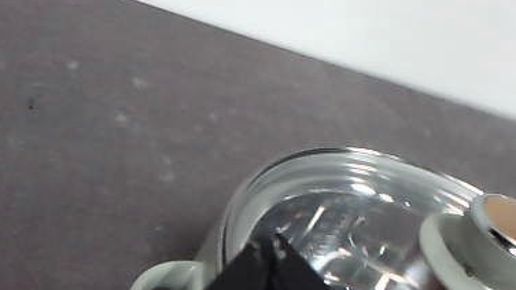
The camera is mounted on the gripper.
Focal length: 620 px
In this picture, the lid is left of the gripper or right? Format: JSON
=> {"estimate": "right"}
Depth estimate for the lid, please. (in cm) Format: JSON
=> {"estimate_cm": 27.4}
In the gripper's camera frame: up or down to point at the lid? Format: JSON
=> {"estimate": "down"}
